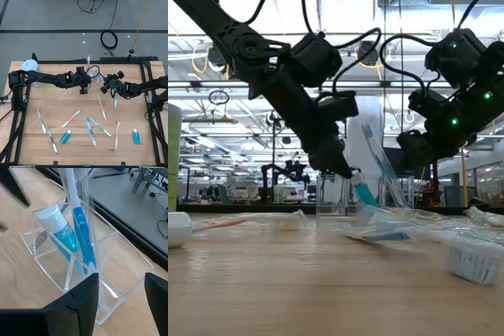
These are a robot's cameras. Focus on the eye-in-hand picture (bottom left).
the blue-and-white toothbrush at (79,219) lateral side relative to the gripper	left
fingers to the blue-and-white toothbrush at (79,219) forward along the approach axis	23mm
